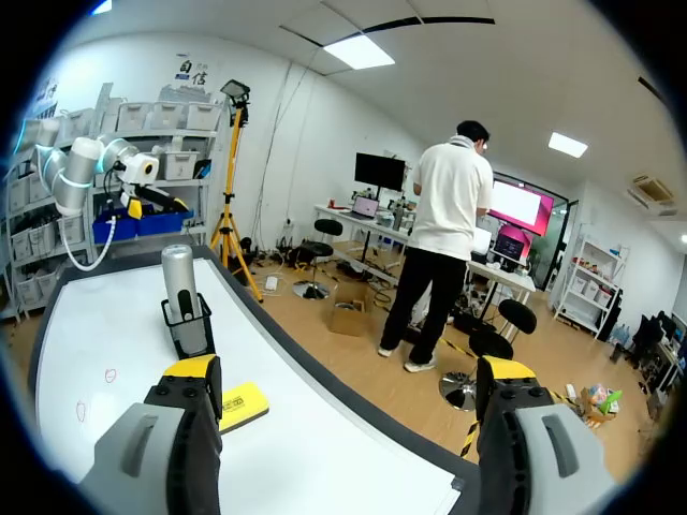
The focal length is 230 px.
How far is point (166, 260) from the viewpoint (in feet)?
0.808

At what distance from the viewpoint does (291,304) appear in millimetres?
1946

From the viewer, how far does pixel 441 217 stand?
3.661 feet

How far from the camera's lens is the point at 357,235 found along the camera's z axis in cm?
418.7

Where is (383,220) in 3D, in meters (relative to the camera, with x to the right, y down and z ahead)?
(0.333, -0.405, 2.141)

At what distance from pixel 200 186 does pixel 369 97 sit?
3.052 m

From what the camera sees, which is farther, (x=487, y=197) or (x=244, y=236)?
(x=244, y=236)

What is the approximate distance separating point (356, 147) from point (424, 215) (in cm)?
284.5

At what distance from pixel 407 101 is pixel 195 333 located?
4040 millimetres

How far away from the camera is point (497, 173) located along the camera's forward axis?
15.536 feet

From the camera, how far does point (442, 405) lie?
112.7 centimetres

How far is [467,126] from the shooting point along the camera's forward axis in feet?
3.438

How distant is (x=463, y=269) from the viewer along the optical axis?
3.792 feet

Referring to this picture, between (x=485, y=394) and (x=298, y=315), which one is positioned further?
(x=298, y=315)

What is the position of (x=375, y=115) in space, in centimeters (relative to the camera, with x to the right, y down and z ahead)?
(47.6, -269.4, 350.1)

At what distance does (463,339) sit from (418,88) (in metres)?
3.288

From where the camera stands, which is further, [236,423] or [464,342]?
[464,342]
